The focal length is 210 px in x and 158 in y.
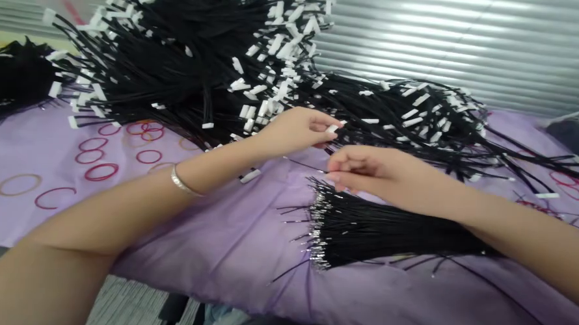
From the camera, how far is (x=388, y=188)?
0.188 m

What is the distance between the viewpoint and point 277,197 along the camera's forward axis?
0.281 metres

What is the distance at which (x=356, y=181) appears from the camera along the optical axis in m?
0.202

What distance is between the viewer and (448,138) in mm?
431

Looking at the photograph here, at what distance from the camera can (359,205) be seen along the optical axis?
282 millimetres

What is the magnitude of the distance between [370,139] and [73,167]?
0.480 metres

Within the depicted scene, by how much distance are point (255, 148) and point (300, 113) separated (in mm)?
80

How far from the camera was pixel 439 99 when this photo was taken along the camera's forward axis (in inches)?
17.12

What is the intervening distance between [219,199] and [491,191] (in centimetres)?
41.9

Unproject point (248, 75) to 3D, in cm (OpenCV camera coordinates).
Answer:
(-6.7, -18.8, 32.4)

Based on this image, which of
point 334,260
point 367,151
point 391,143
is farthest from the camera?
point 391,143

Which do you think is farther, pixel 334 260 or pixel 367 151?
pixel 334 260

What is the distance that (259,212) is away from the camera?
260mm

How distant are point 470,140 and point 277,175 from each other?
1.259 feet

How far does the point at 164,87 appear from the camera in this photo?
12.38 inches

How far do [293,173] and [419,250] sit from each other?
196 millimetres

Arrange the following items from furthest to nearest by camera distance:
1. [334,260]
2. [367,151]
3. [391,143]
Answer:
[391,143] → [334,260] → [367,151]

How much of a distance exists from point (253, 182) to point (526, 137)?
1.926 feet

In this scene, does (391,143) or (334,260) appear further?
(391,143)

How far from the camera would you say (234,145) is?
20.4 cm

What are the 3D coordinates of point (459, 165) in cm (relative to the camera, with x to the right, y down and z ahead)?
(29.3, 0.5, 38.4)

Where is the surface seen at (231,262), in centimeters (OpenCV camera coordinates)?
(-6.2, 14.1, 21.8)
